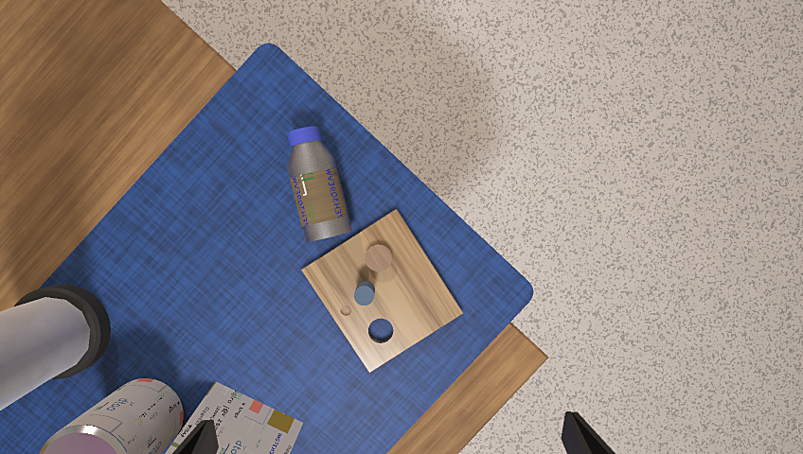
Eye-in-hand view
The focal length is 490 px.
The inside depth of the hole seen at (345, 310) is 3 millimeters.
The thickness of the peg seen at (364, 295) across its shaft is 19 millimeters.
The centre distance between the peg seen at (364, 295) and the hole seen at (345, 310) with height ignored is 28 millimeters.
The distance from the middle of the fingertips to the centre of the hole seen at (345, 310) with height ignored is 66 millimeters.
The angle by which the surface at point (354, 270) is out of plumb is 90 deg.
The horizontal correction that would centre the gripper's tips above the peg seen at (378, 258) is 11 millimeters.
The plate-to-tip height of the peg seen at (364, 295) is 30 millimeters.
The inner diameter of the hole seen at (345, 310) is 11 millimeters.
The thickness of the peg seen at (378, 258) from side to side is 26 millimeters.
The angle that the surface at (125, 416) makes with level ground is 90 deg.
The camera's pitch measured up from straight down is 4 deg.
